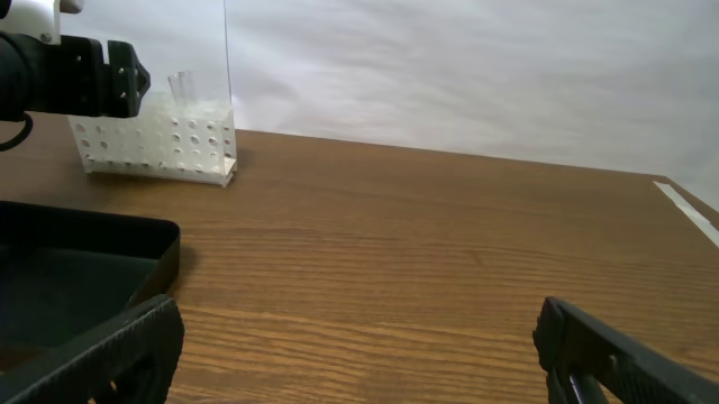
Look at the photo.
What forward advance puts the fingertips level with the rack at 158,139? Roughly 34.4 centimeters ahead of the tips.
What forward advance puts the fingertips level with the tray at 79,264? Roughly 18.6 centimeters ahead of the tips.
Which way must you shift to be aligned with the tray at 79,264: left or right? It's left for the tray at 79,264.
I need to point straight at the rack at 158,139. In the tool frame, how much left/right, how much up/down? The in-plane displacement from the gripper axis to the rack at 158,139 amounts to 24.4 centimeters to the left and 6.4 centimeters down.
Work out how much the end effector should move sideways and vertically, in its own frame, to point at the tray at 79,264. You'd move 25.5 centimeters to the left and 12.9 centimeters down.
